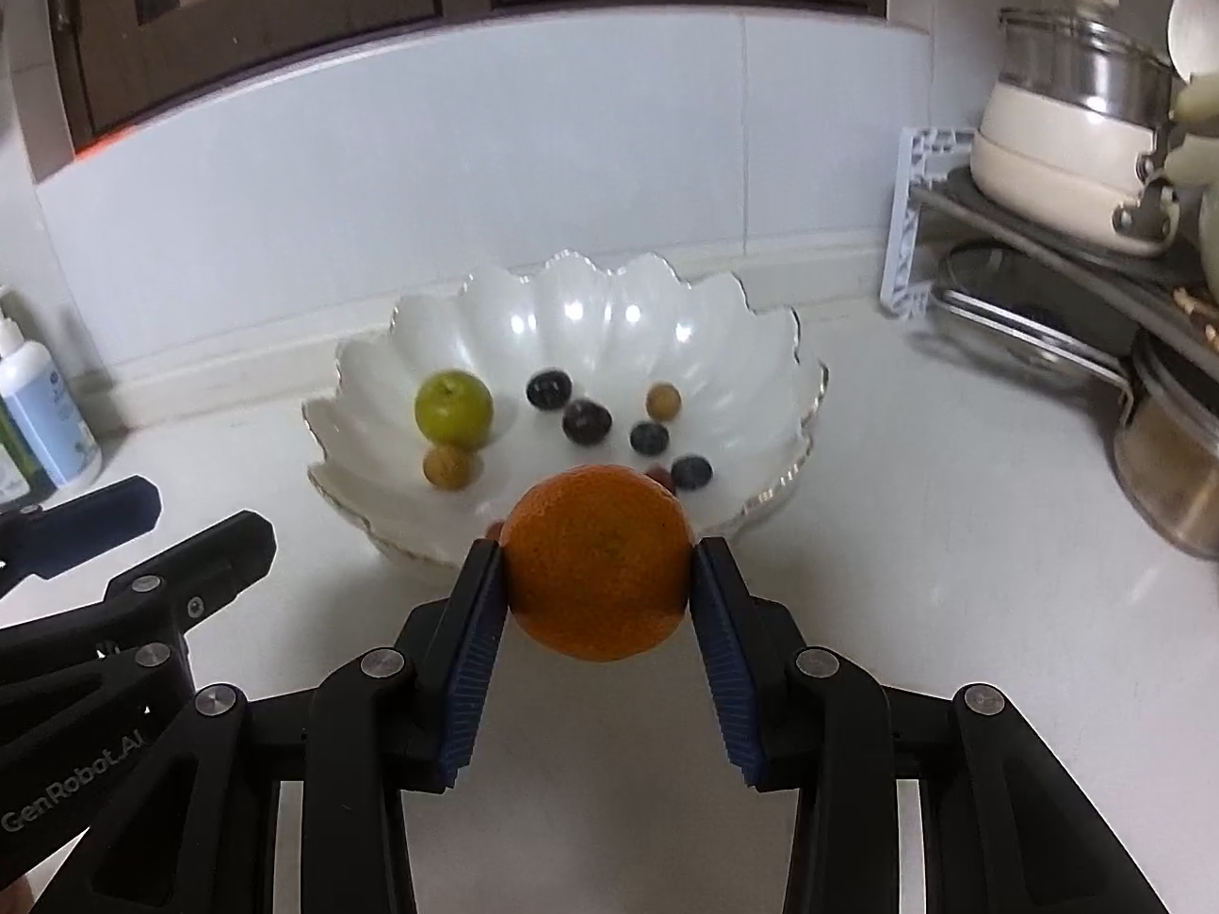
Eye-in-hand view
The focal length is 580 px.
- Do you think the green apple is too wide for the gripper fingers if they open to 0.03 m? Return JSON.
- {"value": true}
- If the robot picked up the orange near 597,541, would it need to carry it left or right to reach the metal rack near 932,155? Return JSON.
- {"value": "right"}
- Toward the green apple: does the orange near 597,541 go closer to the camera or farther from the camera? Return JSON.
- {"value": "farther"}
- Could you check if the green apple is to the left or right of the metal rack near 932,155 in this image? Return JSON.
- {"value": "left"}
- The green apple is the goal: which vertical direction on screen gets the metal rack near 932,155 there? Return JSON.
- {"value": "down"}
